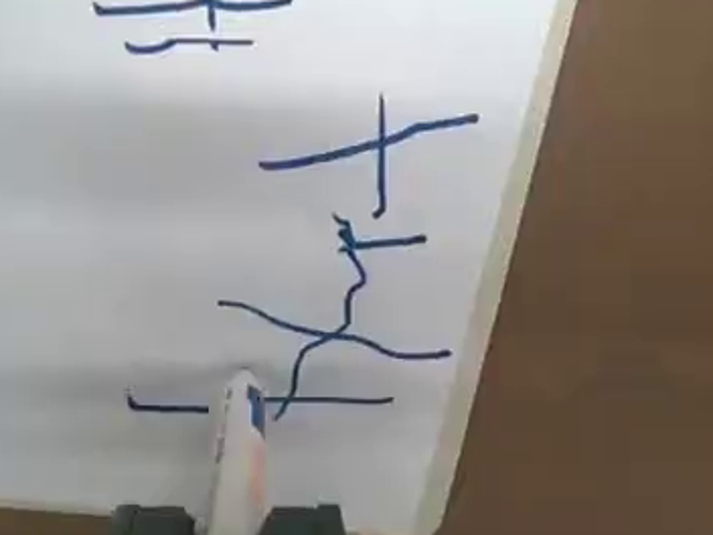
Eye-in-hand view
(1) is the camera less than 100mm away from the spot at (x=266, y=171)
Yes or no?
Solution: No.
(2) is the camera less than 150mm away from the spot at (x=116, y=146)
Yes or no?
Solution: No.
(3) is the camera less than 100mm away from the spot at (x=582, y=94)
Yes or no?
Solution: No.
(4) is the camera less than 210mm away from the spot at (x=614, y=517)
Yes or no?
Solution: No.
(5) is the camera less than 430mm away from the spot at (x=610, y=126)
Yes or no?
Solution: Yes.
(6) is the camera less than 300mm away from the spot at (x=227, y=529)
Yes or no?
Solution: Yes.
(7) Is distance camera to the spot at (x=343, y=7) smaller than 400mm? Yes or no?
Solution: Yes.
